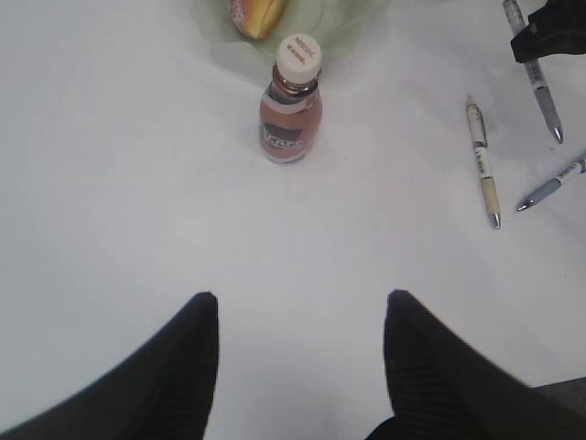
fingertips to the bottle at pixel <291, 100>, full move in tool frame pls
Roughly is fine. Use a full sentence.
=> Relative to the jaws and in their own frame, the bottle at pixel <291, 100> is 1 centimetre to the left, 2 centimetres up and 26 centimetres forward.
Camera-to-pen at pixel <474, 116> range? Roughly is fine. Use a full sentence.
=> The pen at pixel <474, 116> lies at roughly 50 centimetres from the camera.
Must the end effector translate rightward to align with the pen at pixel <474, 116>? Answer yes or no.
=> yes
